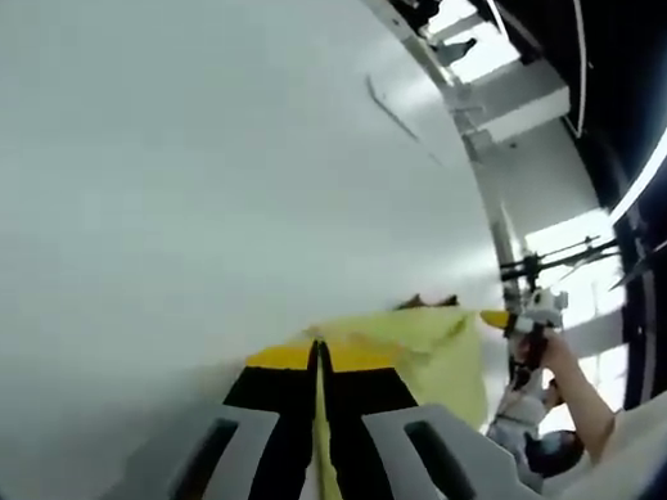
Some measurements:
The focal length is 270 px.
The estimated depth of the spot at pixel (296, 81) from the camera is 20.0 centimeters.
The estimated depth of the spot at pixel (165, 181) from the camera is 10.3 centimeters.
The estimated depth of the spot at pixel (481, 106) from the camera is 195.1 centimeters.
